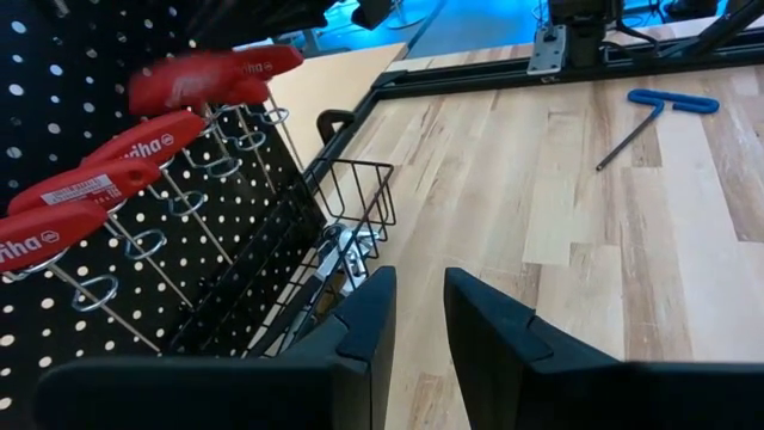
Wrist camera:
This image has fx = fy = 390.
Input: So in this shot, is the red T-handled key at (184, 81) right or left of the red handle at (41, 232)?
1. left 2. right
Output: 2. right
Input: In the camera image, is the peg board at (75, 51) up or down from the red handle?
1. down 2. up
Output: 2. up
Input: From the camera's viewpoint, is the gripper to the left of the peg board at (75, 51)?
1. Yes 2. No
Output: 2. No
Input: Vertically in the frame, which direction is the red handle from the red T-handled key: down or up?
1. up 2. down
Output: 2. down
